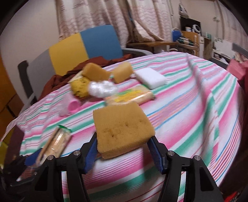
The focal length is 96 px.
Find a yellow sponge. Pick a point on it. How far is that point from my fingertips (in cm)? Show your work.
Where the fingertips would meet: at (124, 135), depth ≈ 12.9 cm
Yellow sponge: at (122, 127), depth ≈ 10.7 cm
Forward = object depth - fingertip depth = 10.7 - 12.9 = -2.2 cm
Right of the fingertips ≈ -0.2 cm
Down from the fingertips ≈ -1.6 cm
Total distance = sqrt(forward^2 + right^2 + down^2) = sqrt((-2.2)^2 + (-0.2)^2 + (-1.6)^2) = 2.7 cm
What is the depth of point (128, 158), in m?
0.115
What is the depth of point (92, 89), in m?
0.214
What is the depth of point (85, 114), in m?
0.204
